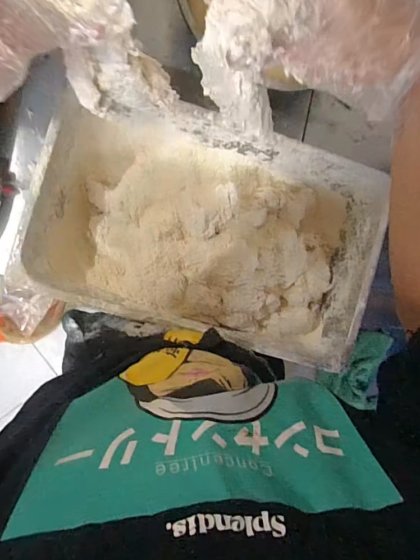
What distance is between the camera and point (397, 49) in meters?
0.22

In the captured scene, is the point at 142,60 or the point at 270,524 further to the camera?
the point at 142,60

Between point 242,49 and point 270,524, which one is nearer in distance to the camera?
point 270,524

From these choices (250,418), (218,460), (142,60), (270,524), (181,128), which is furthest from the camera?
(181,128)

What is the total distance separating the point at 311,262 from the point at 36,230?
45.0 cm

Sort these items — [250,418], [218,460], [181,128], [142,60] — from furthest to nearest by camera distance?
[181,128]
[142,60]
[250,418]
[218,460]

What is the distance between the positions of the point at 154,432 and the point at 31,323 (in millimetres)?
983

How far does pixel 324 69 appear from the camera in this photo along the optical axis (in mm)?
241

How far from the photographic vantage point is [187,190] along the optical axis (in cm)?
65.1

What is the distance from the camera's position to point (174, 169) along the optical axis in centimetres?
64.9

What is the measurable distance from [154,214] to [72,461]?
0.43m

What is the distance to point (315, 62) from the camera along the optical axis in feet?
0.79

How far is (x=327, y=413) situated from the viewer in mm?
298

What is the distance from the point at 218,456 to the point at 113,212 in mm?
467

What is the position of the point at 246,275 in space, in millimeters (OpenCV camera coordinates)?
(57, -7, 586)

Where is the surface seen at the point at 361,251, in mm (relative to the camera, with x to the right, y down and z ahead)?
(247, -47, 612)

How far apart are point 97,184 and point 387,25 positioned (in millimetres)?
517

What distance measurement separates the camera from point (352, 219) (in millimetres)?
655

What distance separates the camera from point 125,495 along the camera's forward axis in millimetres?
215

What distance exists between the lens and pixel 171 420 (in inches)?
10.35

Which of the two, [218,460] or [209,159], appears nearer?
[218,460]

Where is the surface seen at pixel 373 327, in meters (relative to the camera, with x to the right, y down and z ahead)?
(0.243, 0.070, 0.557)

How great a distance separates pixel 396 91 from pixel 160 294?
430mm
